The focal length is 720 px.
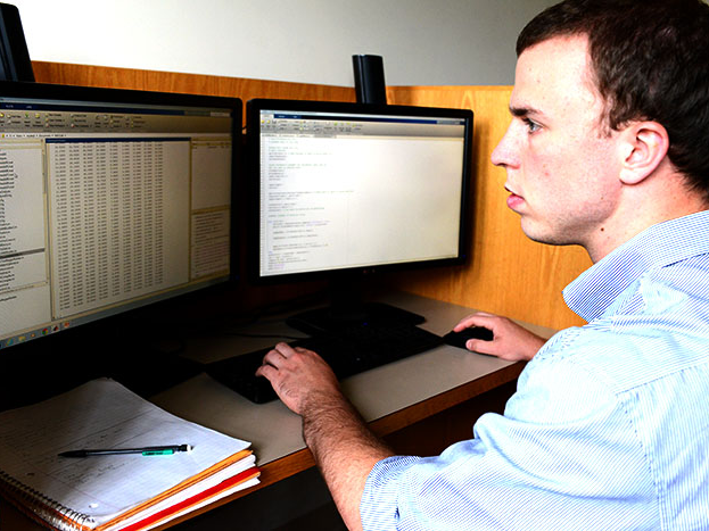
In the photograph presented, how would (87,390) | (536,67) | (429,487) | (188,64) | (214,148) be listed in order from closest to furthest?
(429,487) < (536,67) < (87,390) < (214,148) < (188,64)

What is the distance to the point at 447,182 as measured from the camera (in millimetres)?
1673

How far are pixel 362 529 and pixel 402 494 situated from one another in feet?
0.26

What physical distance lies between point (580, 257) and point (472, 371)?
41 centimetres

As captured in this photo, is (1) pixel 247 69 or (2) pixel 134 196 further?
(1) pixel 247 69

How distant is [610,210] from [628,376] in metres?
0.28

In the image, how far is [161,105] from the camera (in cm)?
119

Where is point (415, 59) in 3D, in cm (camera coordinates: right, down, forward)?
(22, -74, 260)

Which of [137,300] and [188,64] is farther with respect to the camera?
[188,64]

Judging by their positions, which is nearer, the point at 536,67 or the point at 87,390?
the point at 536,67

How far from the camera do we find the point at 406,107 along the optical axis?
1.56 meters

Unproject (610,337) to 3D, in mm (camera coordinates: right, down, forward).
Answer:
(261, 73, 730)

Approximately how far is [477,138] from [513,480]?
1.13 meters

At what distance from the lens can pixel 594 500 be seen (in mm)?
679

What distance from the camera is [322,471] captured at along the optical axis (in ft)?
3.09

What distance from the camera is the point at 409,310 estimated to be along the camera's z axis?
1.72 metres

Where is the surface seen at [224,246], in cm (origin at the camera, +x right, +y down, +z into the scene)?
(-25, -4, 142)

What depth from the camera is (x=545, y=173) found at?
932 millimetres

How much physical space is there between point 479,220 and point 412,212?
203mm

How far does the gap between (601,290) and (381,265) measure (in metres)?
0.73

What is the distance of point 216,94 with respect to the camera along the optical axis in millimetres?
1530

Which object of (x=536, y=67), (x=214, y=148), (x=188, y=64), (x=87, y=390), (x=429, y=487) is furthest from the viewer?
(x=188, y=64)

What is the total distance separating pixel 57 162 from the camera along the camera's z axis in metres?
1.02
